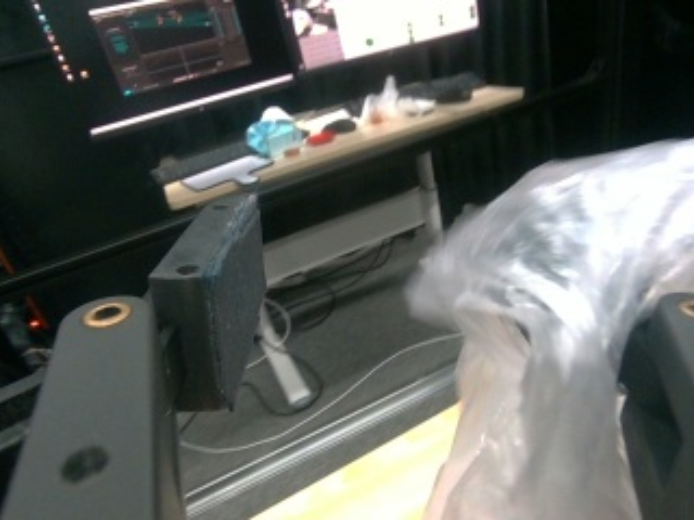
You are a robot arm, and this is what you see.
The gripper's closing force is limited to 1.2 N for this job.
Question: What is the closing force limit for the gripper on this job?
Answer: The closing force limit is 1.2 N.

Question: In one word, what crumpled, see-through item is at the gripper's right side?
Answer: Plastic

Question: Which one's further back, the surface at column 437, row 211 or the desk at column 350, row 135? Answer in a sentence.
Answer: It's the surface at column 437, row 211.

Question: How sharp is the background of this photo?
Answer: Slightly blurry

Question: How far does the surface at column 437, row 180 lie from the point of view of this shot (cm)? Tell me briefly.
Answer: Estimated at 224 cm.

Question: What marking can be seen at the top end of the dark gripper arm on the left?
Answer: It has a round hole with a brass-coloured ring.

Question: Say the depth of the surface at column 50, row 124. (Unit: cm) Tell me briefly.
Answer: 149 cm.

